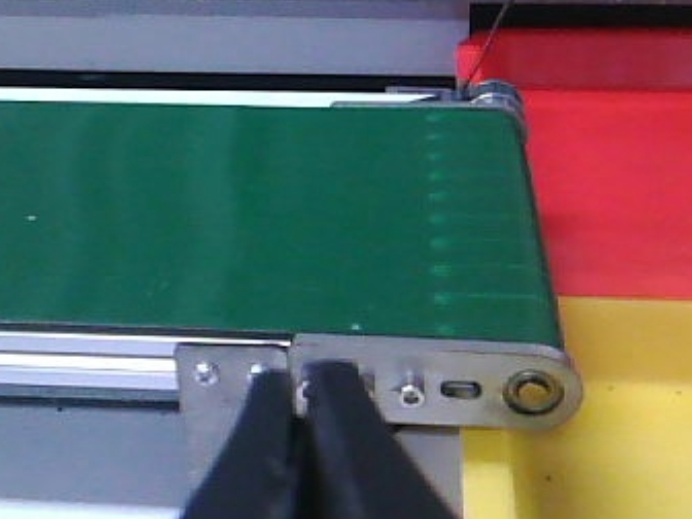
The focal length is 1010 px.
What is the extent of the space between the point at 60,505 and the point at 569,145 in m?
0.314

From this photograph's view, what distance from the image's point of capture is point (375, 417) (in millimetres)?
99

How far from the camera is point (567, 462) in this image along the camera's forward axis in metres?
0.346

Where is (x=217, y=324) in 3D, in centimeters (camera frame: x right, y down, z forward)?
(-3.8, 1.9, 29.7)

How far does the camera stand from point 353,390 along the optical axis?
10.8 centimetres

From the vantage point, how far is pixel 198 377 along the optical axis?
0.976 feet

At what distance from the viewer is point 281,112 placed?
0.411 metres

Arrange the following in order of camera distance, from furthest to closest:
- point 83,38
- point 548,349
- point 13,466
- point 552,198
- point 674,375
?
1. point 83,38
2. point 552,198
3. point 674,375
4. point 13,466
5. point 548,349

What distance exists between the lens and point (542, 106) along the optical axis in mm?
564

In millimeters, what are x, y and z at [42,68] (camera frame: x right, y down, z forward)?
(-190, -119, 620)

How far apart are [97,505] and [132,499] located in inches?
0.44

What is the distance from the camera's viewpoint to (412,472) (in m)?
0.091

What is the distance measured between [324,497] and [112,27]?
549 millimetres

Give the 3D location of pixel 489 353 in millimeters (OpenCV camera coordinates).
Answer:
(39, 26, 286)

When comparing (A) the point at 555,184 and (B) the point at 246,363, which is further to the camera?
(A) the point at 555,184

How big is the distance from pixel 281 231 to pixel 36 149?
11.6cm

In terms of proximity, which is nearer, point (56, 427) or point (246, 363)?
point (246, 363)

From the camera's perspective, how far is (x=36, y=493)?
33.6 cm

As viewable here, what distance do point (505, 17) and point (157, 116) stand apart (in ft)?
0.766

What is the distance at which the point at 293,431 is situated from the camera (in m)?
0.098

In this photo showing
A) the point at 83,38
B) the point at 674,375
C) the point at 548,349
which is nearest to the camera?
the point at 548,349

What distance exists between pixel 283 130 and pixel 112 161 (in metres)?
0.068

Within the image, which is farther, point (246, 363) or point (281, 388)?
point (246, 363)
